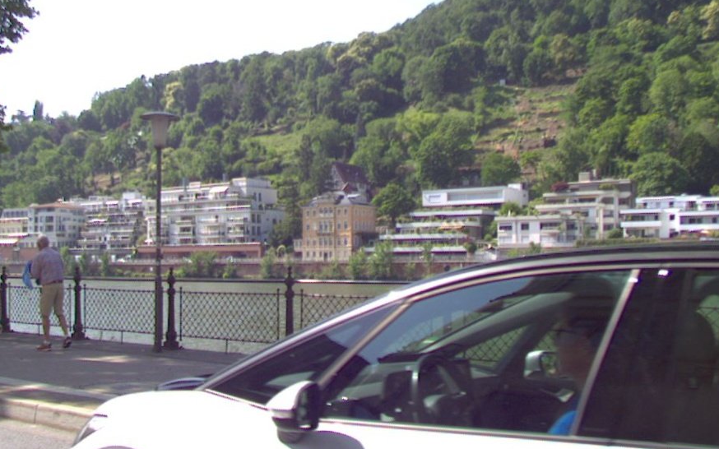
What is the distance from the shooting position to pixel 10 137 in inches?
915

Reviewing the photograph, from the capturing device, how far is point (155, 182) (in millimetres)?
12498

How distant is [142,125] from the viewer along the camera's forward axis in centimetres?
1270

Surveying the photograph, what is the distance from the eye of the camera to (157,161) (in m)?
12.5

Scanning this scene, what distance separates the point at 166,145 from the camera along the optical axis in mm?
12730

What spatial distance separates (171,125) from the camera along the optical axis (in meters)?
12.8

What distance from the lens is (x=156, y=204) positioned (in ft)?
41.0
